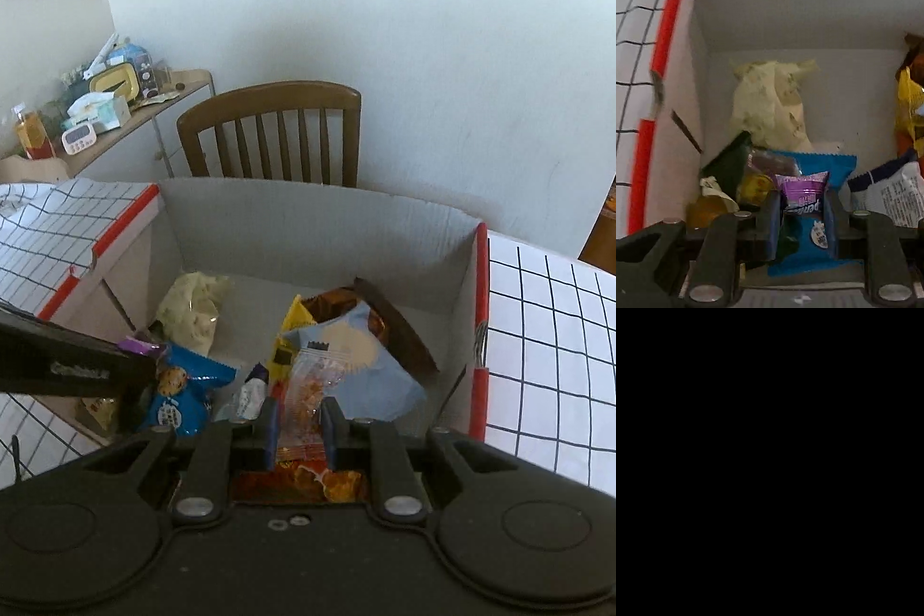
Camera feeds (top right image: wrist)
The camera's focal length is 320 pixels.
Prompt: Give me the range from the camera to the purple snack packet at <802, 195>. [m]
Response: The camera is 0.148 m from the purple snack packet at <802, 195>.

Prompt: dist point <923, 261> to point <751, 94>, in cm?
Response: That's roughly 16.9 cm.

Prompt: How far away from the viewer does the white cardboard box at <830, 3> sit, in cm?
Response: 22.9 cm.

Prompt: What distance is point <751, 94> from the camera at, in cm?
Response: 22.3 cm or so.

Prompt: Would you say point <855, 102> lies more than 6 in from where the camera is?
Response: yep

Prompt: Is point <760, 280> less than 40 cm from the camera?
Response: yep

